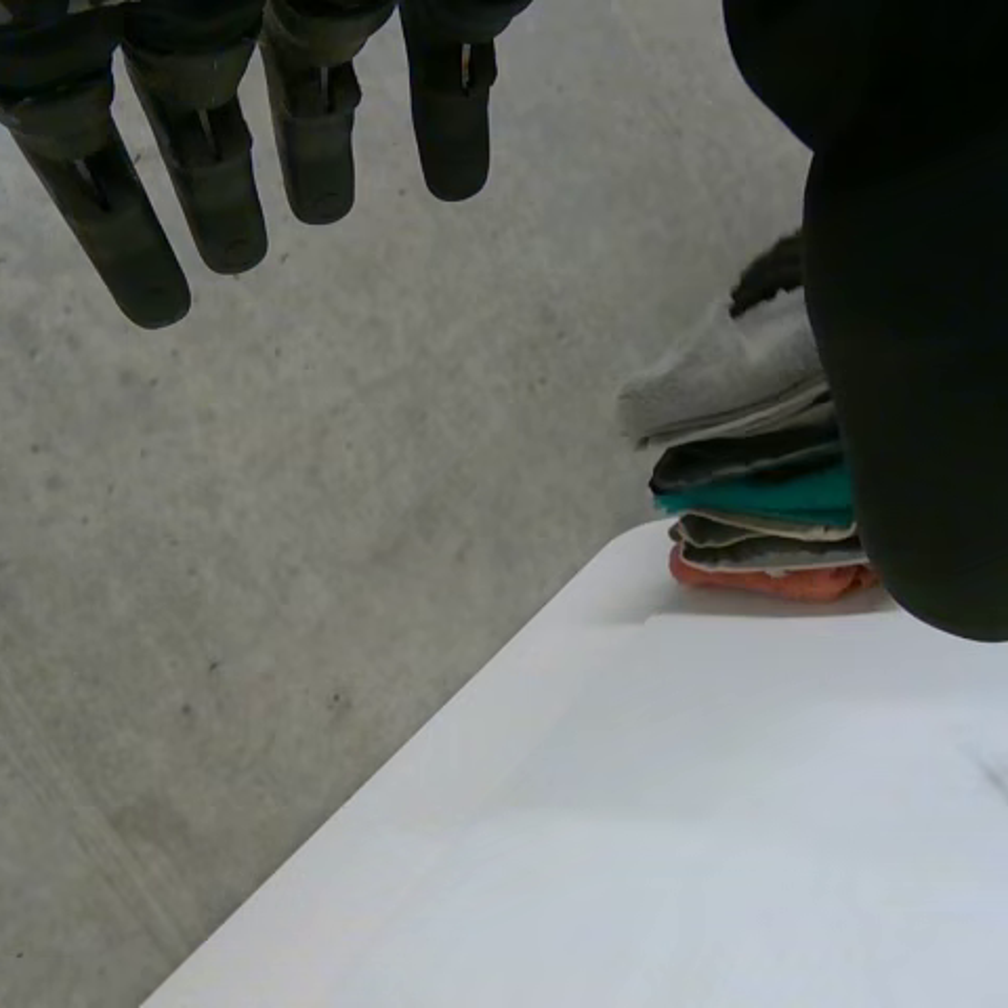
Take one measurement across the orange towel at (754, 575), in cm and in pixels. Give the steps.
Physical size ≈ 16.8 cm
Edges: (671, 567), (868, 587)
Apparent size = sqrt((868 - 671)^2 + (587 - 567)^2) = 198 px
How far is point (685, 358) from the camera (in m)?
0.601
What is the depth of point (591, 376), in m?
1.038
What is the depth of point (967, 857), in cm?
36.1
